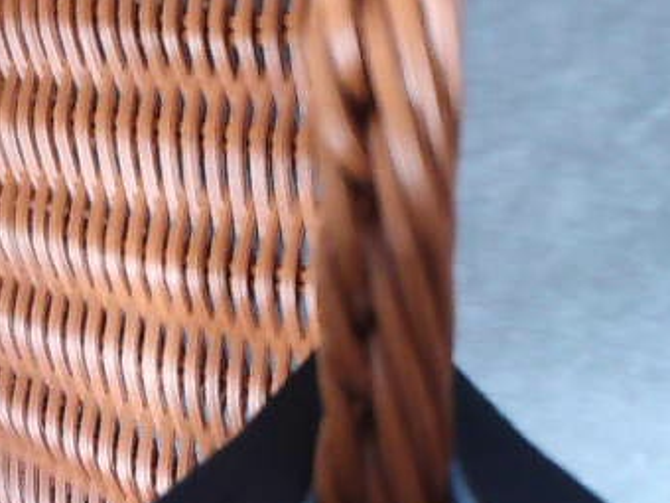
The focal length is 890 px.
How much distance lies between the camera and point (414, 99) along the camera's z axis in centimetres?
8.2

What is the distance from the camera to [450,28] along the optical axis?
0.080m

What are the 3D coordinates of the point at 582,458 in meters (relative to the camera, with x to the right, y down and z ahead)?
(0.064, 0.054, 0.233)

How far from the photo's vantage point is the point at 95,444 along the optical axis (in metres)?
0.208

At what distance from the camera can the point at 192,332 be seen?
0.189 meters

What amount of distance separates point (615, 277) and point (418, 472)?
0.462 ft

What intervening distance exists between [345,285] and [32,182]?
0.138 metres

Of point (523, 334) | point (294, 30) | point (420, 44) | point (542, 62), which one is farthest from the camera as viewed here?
point (523, 334)

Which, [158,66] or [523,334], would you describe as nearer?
[158,66]

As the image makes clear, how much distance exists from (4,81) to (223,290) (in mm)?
72

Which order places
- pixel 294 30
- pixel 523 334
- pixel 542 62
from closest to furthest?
pixel 294 30 → pixel 542 62 → pixel 523 334

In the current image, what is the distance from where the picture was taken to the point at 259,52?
0.170 m

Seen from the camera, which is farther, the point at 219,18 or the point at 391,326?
the point at 219,18

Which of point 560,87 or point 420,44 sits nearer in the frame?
point 420,44

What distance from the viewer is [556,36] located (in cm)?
20.0

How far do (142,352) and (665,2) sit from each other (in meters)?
0.138

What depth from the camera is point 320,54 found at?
84 millimetres

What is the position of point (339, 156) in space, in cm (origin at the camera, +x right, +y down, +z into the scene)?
(0.0, -0.9, 8.5)

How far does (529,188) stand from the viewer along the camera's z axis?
21.4cm

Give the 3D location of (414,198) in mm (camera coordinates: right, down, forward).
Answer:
(8, -5, 84)

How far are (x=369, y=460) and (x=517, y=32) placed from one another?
13.9 cm

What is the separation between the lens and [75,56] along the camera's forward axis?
0.191m

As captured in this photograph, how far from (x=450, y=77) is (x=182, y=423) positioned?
13.1 centimetres
